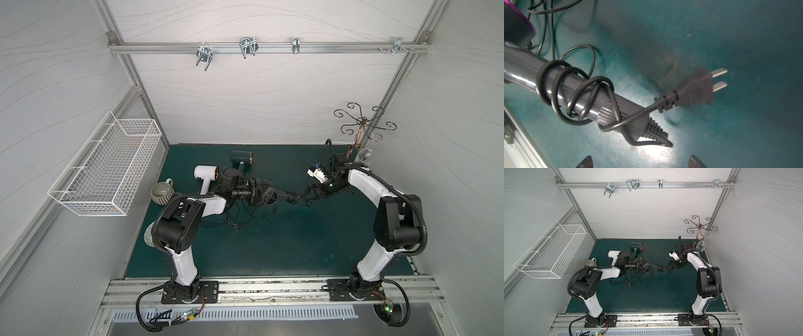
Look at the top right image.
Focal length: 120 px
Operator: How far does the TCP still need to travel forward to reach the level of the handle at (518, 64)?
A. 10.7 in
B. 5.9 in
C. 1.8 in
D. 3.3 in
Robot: C
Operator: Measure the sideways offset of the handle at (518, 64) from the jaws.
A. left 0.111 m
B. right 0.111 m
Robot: A
